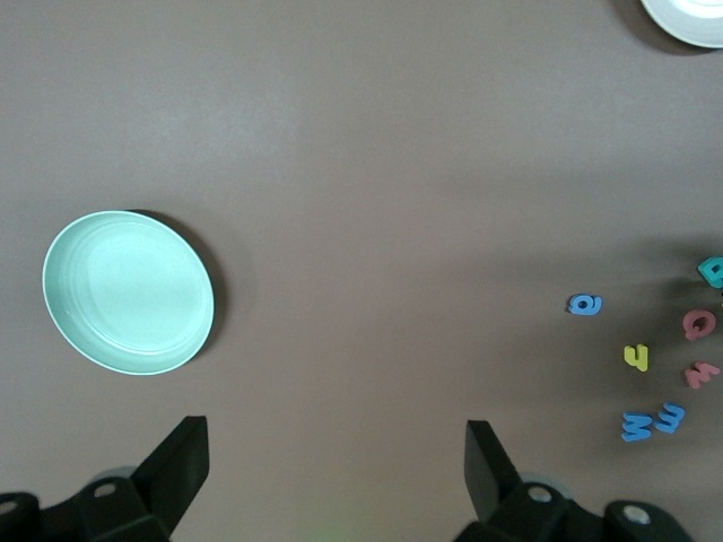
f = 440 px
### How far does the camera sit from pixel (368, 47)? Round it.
44 centimetres

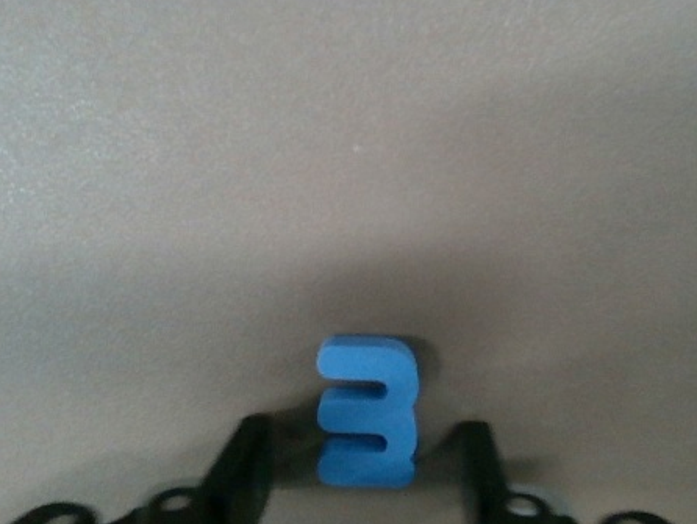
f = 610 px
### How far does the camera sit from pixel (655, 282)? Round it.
14 centimetres

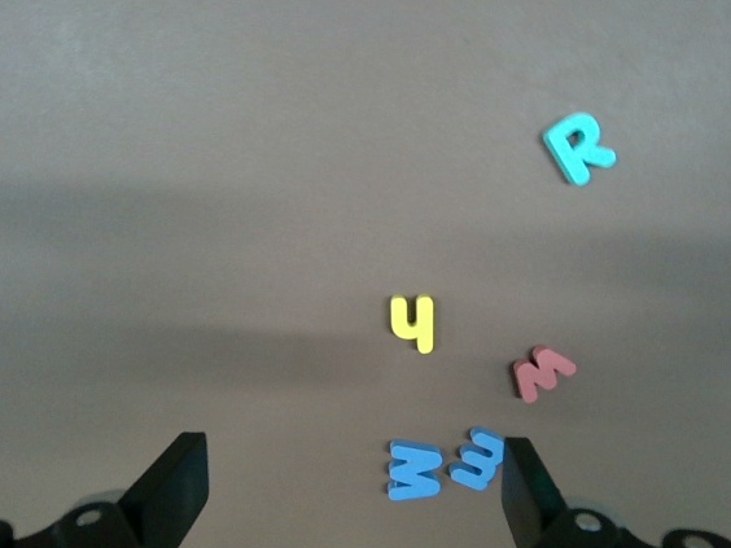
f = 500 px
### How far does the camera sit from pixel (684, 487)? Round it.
32 centimetres

